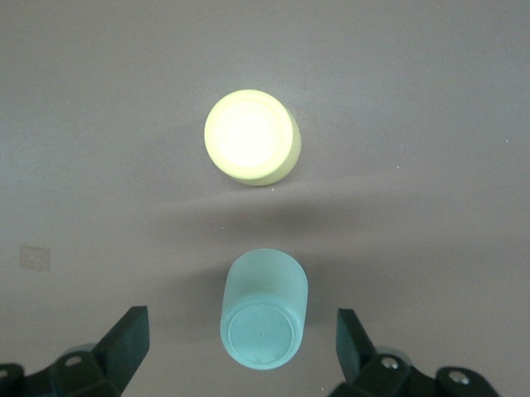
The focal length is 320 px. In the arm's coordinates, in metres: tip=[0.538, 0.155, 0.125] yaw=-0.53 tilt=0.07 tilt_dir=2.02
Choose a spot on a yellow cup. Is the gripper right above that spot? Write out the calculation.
Yellow cup: at (250, 137)
Spot straight below the gripper: (258, 266)
Offset right in the image ~ -0.001 m
Offset up in the image ~ 0.096 m
Image right, in the arm's axes = (cos(yaw), sin(yaw)) = (cos(-0.53), sin(-0.53)) = (0.863, -0.506)
Image up, in the arm's axes = (-sin(yaw), cos(yaw)) = (0.506, 0.863)
Move = offset right * image right + offset up * image up = -0.001 * (0.863, -0.506) + 0.096 * (0.506, 0.863) = (0.048, 0.083) m
New position = tip + move = (0.538, 0.155) + (0.048, 0.083) = (0.586, 0.238) m
Distance to move = sqrt(0.048**2 + 0.083**2) = 0.096 m
Lined up (within 0.02 m)? 0.096 >= 0.02, so no
